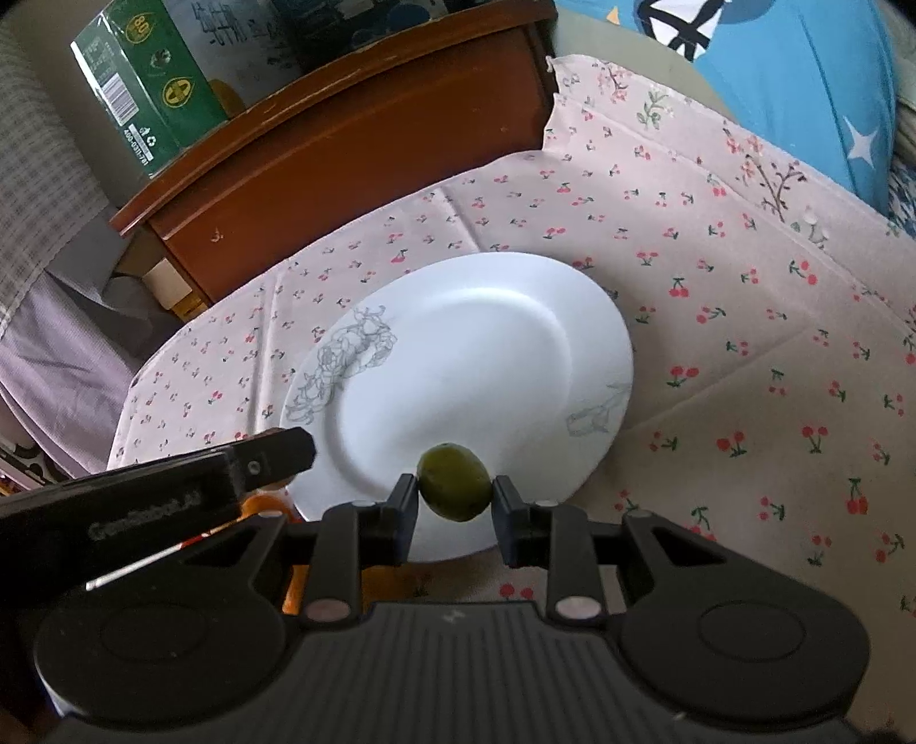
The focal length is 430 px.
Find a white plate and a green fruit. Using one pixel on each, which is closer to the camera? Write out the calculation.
White plate: pixel (501, 355), depth ≈ 23.0 cm
Green fruit: pixel (456, 486), depth ≈ 13.5 cm
Comparison: 13.5 < 23.0
Closer to the camera: green fruit
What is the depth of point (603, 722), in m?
0.034
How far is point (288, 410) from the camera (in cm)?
25.0
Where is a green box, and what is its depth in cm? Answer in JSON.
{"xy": [170, 122], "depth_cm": 27.0}
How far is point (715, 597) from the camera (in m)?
0.052
